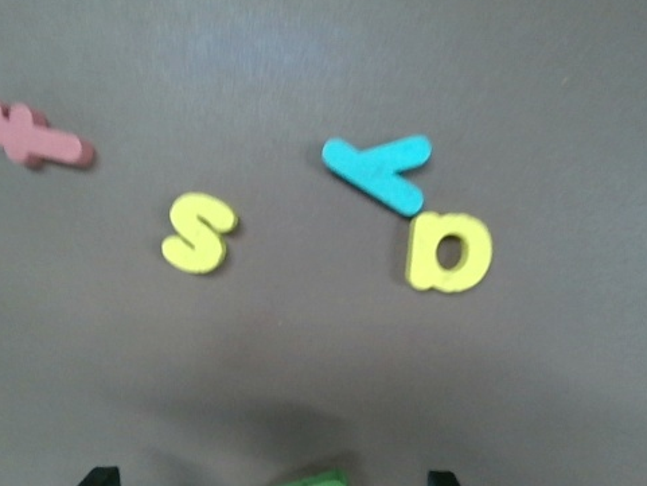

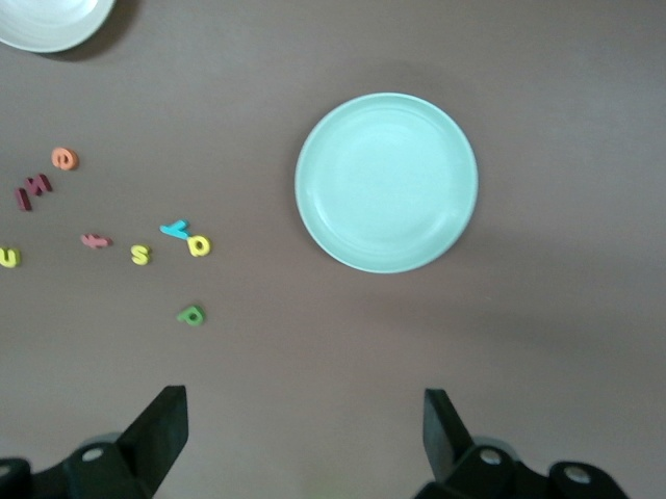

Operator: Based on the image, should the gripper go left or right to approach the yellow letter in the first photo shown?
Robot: right
